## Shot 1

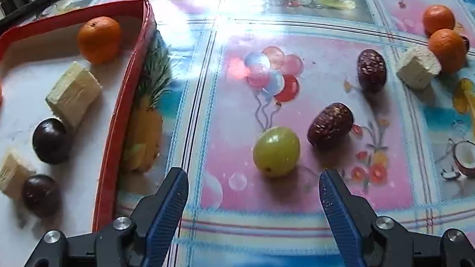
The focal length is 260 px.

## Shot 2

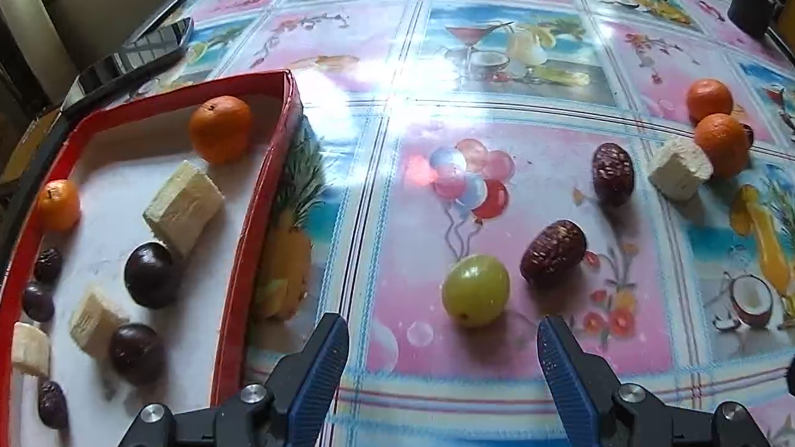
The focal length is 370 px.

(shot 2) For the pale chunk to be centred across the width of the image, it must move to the right.
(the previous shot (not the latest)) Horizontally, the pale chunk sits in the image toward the left.
